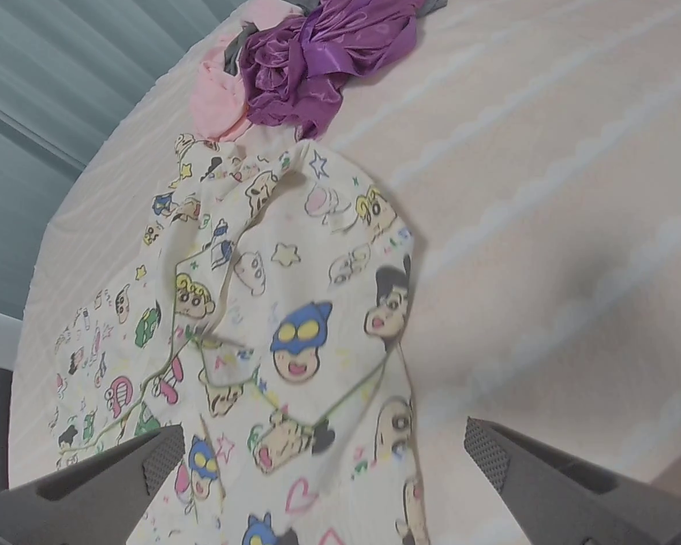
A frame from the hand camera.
**Question:** Compute the norm of the vector from the surface at [195, 174] to the surface at [523, 288]. (Unit: metres) Leave out the unit.
**Answer:** 0.378

**Question:** From the camera's point of view, is the surface at [195, 174] or the surface at [523, 288] farther away?
**Answer:** surface at [195, 174]

**Question:** Report the depth value at the surface at [572, 242]. (Unit: metres) Leave out the unit.
**Answer:** 0.156

**Question:** Which is the closer of the two, the surface at [123, 93] or the surface at [55, 253]?
**Answer:** surface at [55, 253]

**Question:** Would you say the surface at [519, 232] sits under 0.08 meters away from the camera?
**Answer:** No.

**Question:** Guess how far the surface at [565, 365] is from the lens. (Unit: metres) Leave out the unit.
**Answer:** 0.136

**Question:** Using depth, how far is the surface at [572, 242] from the surface at [123, 93], in metres? Leave out the unit.
**Answer:** 1.705

